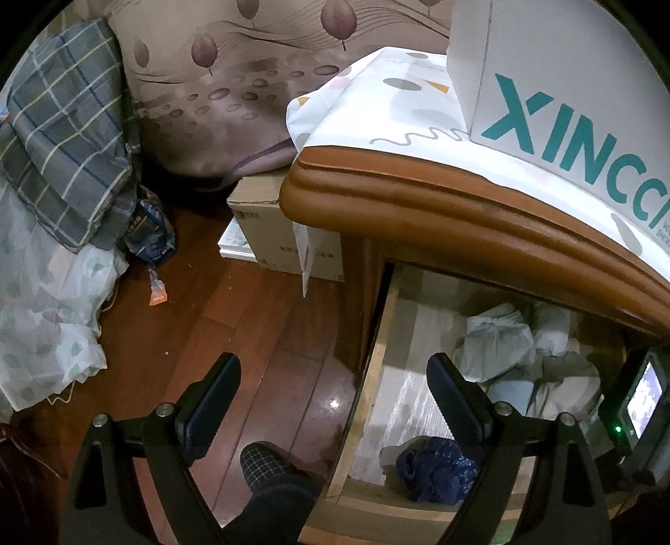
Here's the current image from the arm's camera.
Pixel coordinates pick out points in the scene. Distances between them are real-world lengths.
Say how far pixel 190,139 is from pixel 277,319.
approximately 51 centimetres
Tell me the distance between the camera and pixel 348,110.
approximately 13 centimetres
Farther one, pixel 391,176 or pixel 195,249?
pixel 195,249
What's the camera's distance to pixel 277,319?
approximately 60 centimetres
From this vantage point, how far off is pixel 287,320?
approximately 59 centimetres
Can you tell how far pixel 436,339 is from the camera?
approximately 28 centimetres
